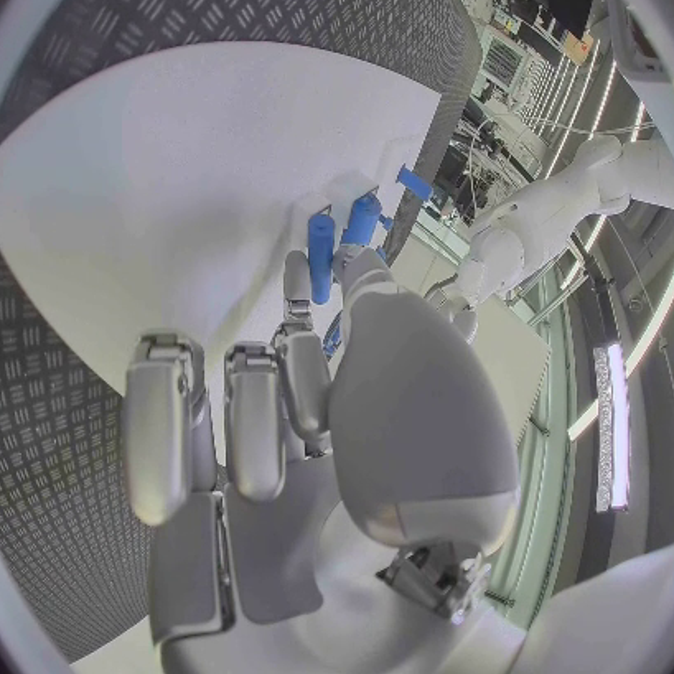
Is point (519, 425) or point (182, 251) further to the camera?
point (519, 425)

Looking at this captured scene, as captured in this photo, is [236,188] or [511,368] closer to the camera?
[236,188]

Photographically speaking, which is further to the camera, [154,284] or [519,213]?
[519,213]

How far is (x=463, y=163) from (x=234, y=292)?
6.039ft

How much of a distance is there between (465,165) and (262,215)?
1.822 meters

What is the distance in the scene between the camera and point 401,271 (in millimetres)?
1278

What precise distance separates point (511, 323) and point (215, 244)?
1526mm

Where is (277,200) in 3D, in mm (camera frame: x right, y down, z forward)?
(-30, -54, 99)

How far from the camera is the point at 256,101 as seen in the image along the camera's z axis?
0.060 metres

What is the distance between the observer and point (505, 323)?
1.121 metres

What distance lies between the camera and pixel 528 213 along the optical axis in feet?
0.857

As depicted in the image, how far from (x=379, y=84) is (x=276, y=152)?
0.091m

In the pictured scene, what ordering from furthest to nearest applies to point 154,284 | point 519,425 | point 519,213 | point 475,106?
point 519,425 → point 475,106 → point 519,213 → point 154,284

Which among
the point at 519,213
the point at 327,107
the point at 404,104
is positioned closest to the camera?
the point at 327,107

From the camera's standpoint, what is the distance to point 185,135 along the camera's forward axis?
48mm

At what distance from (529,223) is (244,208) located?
0.410 metres

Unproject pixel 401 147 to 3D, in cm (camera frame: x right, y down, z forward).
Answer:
(6.8, -15.9, 19.4)

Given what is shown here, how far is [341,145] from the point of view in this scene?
0.116m

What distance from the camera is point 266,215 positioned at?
9.8 centimetres

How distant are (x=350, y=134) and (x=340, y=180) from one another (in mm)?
27

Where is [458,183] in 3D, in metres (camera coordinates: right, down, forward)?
(0.935, -0.929, 1.383)

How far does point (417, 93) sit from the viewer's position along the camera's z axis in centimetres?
15.5

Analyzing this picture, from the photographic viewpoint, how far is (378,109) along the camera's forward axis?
0.402ft
